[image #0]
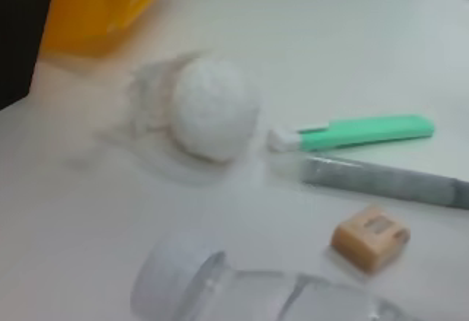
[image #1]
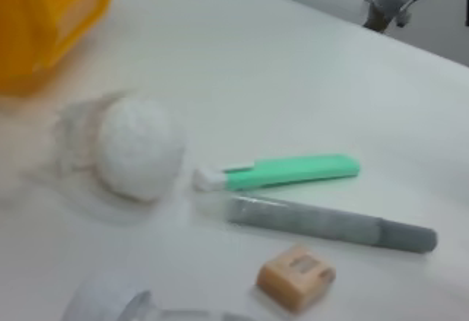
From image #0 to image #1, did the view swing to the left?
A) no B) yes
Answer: A) no
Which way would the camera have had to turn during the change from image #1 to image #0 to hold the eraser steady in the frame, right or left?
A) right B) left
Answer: A) right
